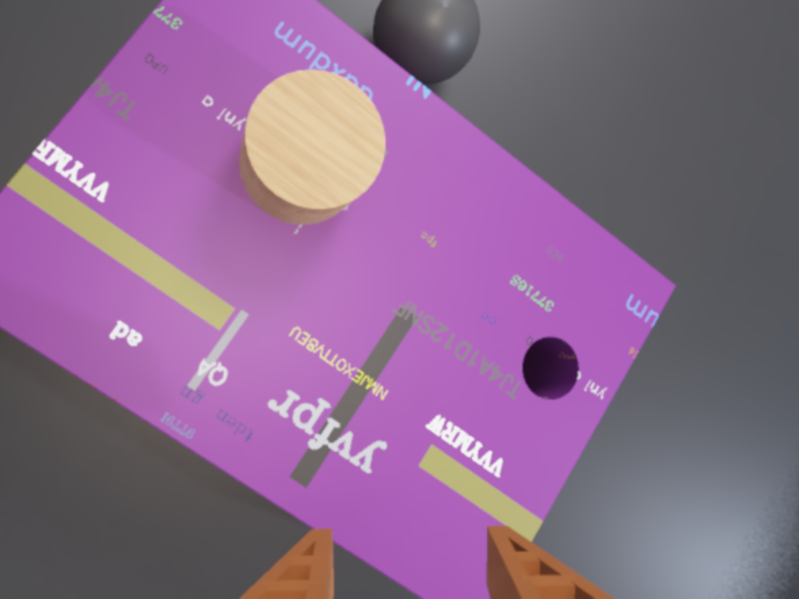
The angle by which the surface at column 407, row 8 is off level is 39°.
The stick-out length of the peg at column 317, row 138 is 29 millimeters.
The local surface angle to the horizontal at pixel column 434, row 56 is 52°.
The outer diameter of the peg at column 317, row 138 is 38 millimeters.
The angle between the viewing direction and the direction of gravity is 17°.
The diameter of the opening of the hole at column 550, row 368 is 21 millimeters.
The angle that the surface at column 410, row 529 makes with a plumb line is 90°.
